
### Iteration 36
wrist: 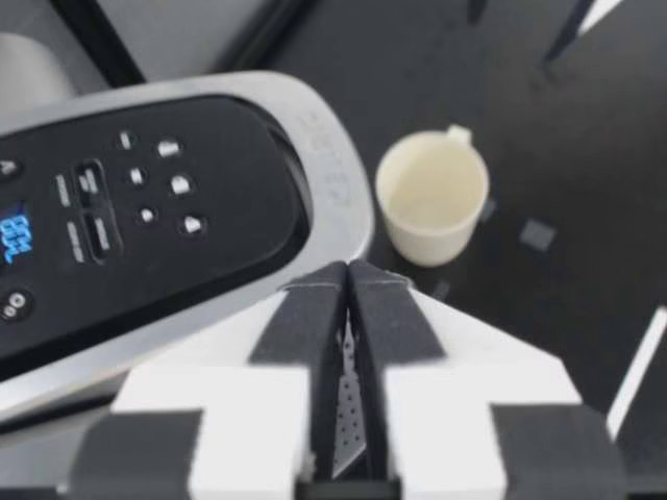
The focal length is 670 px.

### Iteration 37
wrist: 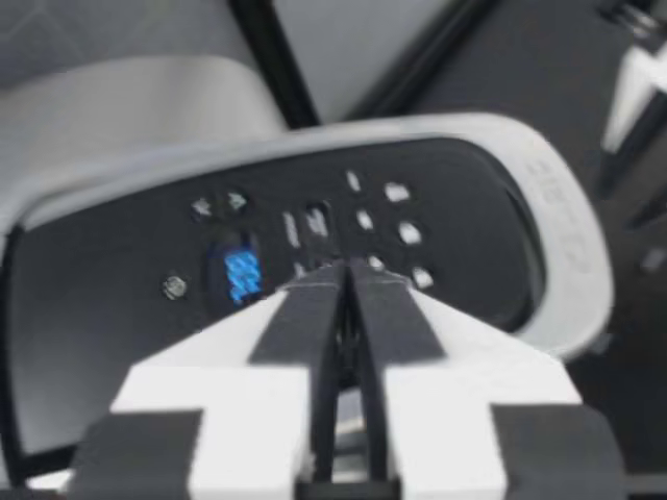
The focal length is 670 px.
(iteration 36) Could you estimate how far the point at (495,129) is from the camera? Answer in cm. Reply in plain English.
Looking through the camera, the point at (495,129) is about 55.6 cm away.
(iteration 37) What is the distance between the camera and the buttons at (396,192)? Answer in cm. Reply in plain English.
The distance from the camera to the buttons at (396,192) is 22.3 cm.
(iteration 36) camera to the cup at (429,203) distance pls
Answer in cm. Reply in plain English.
Looking through the camera, the cup at (429,203) is about 53.0 cm away.
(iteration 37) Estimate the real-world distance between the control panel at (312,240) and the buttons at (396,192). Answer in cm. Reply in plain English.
distance from the control panel at (312,240) to the buttons at (396,192) is roughly 3.3 cm
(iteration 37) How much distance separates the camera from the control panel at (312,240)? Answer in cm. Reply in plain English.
The scene depth at the control panel at (312,240) is 21.6 cm.
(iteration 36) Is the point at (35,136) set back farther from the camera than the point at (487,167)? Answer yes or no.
No.
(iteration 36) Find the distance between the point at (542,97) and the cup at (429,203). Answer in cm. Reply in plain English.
The cup at (429,203) lies at a distance from the point at (542,97) of about 13.8 cm.
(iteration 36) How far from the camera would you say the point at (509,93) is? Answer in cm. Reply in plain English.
The camera's distance to the point at (509,93) comes out to 56.6 cm.
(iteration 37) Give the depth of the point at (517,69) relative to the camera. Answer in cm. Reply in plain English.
The z-distance from the camera to the point at (517,69) is 58.3 cm.
